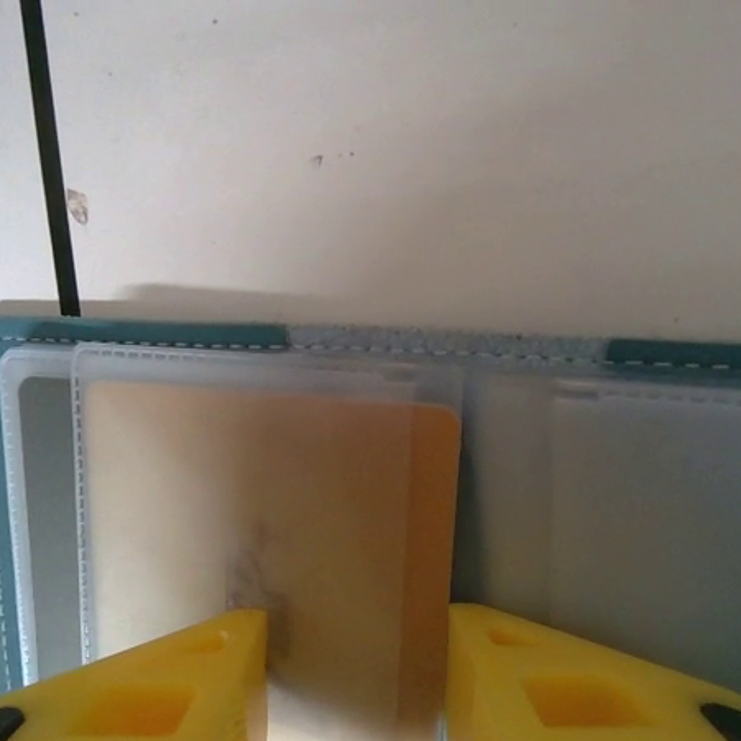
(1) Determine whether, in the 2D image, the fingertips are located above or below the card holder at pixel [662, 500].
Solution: below
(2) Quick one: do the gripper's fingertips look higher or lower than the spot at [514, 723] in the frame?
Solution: higher
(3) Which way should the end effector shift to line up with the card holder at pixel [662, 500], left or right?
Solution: right
